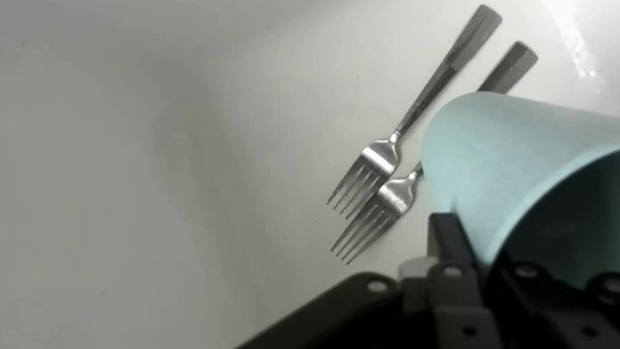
Of the spot at (558,242) and the spot at (464,304), which is a longer way from the camera?
spot at (558,242)
Please identify which of the spot at (589,208) and the spot at (142,129) is nearest the camera.
spot at (589,208)
From this vantage point, how far off is the spot at (64,25) (millimeters)? A rough figure will do. Number only.
332
I'm wondering how far the spot at (558,242) is from the spot at (282,184). Measure in millimeters. A rough figure will do. Number only.
247
Measure the straight-line distance from the spot at (85,304) to the spot at (589,208). Measure in millimeters. A rough figure will do. Number only.
268
Next: the spot at (282,184) or the spot at (85,304), which is closer to the camera?
spot at (85,304)
